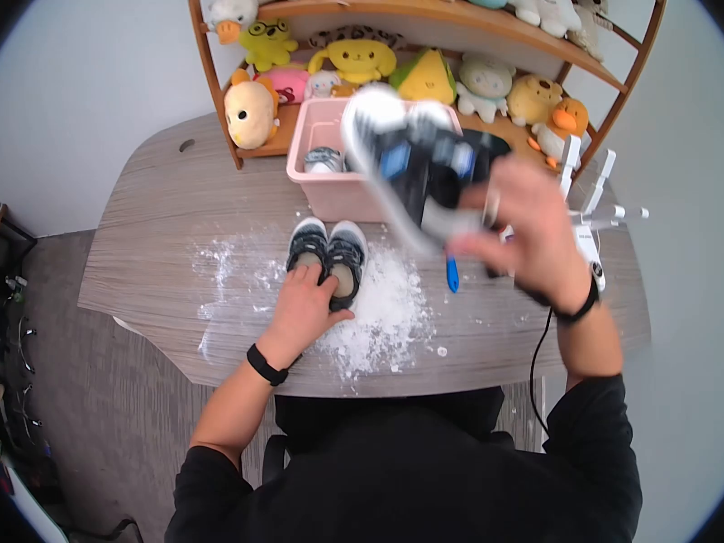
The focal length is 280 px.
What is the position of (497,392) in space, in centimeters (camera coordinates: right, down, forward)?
(33.9, 30.8, 59.4)

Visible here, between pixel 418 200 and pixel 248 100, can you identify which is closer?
pixel 418 200

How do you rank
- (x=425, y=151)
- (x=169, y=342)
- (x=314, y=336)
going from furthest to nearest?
1. (x=169, y=342)
2. (x=314, y=336)
3. (x=425, y=151)

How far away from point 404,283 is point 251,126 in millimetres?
476

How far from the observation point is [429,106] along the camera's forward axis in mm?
255

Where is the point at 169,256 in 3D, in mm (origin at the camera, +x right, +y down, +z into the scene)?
(-469, -35, 560)

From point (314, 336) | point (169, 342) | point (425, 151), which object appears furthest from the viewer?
point (169, 342)

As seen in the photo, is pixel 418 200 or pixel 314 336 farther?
pixel 314 336

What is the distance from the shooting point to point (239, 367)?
1.244 ft

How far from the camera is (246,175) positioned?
2.059 feet

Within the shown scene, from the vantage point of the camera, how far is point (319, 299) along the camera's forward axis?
0.424 meters

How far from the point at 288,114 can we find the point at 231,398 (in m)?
0.709

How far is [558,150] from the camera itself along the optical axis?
23.74 inches

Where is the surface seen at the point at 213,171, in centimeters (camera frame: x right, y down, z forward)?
(-40.1, -26.7, 63.4)

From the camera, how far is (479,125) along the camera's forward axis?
0.704 m

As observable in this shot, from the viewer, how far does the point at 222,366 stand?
0.480 meters

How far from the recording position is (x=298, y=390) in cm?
47.7

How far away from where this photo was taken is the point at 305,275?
0.454 meters

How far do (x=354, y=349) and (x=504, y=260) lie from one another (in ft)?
1.163

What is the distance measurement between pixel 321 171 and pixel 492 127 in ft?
1.998

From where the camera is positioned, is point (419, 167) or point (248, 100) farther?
point (248, 100)

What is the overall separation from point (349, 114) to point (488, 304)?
1.561ft

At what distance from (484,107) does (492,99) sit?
0.128ft
